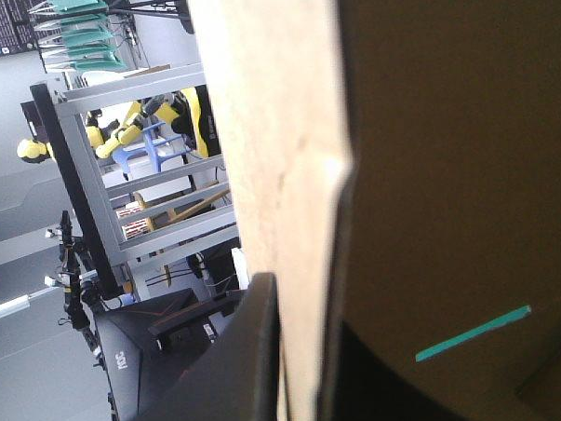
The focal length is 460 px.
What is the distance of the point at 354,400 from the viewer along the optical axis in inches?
2.61

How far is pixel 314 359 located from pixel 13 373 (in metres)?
2.984

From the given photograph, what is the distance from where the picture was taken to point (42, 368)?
256.5 cm

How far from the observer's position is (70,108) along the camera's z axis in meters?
1.018

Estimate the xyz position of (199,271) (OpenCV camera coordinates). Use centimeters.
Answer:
(-52.1, 39.1, 299.0)

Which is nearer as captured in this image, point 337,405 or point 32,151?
point 337,405

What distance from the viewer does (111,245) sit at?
115.0 centimetres

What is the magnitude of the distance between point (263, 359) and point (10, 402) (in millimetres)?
2930

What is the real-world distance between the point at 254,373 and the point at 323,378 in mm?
11

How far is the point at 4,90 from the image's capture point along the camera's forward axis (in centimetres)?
261.7

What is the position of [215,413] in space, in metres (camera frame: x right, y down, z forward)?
(-0.009, 0.027, 0.063)

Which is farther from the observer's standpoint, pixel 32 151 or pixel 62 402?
pixel 62 402

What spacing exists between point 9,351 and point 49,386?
13.05 inches

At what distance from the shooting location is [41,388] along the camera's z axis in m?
2.504

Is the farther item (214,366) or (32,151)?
(32,151)

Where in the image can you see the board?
(266,123)

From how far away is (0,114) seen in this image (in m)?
2.620

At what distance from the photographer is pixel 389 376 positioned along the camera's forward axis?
0.240 feet
